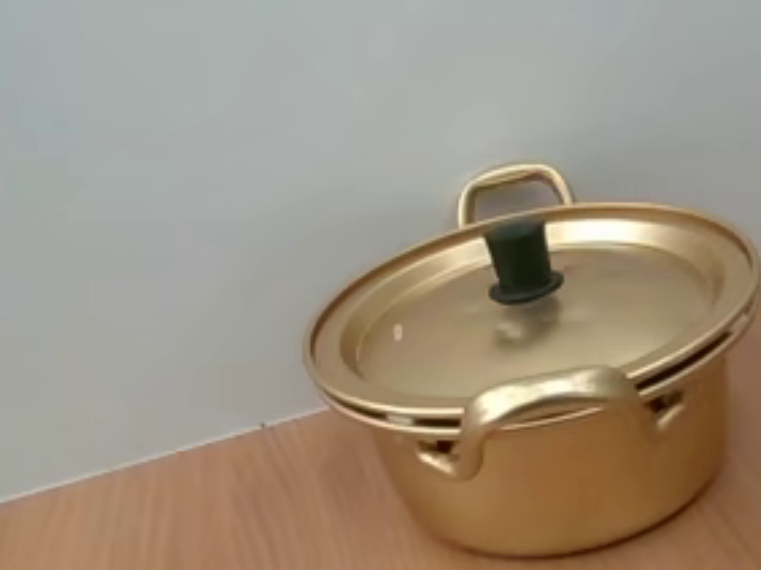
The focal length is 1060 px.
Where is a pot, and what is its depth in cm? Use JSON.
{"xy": [535, 339], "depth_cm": 35.8}
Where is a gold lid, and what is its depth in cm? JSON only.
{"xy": [662, 279], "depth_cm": 38.6}
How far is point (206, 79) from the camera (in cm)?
42.7
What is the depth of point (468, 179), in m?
0.47
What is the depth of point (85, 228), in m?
0.44
